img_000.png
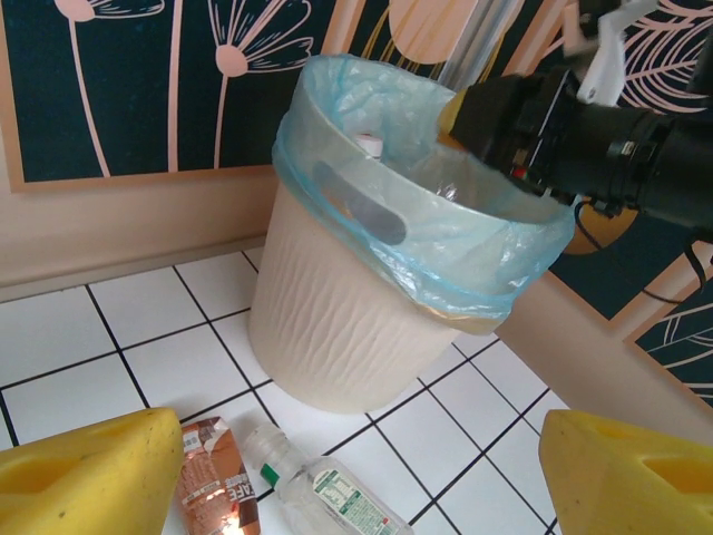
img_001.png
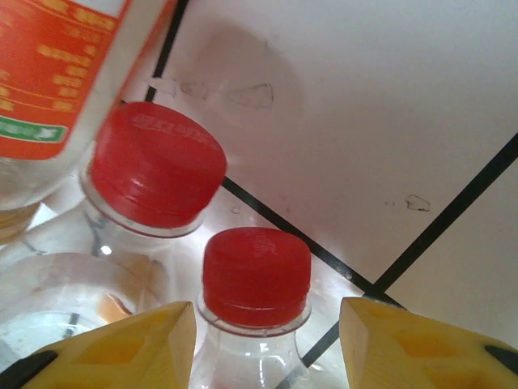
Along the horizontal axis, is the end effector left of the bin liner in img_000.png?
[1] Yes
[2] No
1
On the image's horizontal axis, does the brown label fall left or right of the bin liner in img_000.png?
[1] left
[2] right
1
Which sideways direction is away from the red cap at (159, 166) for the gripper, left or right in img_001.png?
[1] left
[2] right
2
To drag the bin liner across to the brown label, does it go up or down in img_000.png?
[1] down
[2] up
1
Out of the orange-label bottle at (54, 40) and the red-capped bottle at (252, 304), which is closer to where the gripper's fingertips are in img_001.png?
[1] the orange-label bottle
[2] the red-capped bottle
2
